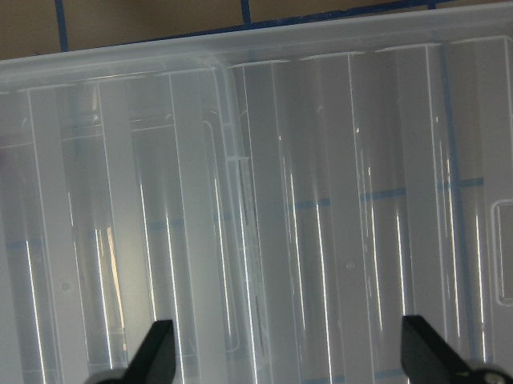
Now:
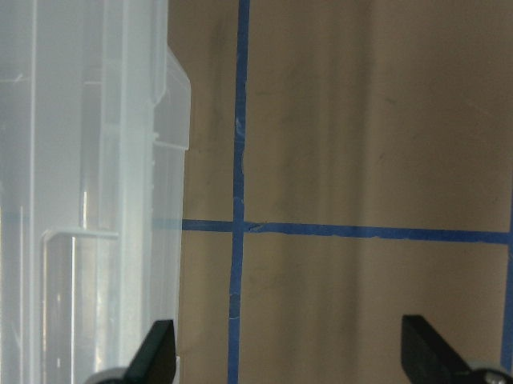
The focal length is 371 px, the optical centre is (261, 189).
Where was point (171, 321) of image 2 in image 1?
on the gripper
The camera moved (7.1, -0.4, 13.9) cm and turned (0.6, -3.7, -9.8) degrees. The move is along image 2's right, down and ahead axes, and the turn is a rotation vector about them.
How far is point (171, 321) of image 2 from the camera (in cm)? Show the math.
In image 1: it moves with the camera, so can't triangulate
Depth by eye: about 14.4 cm
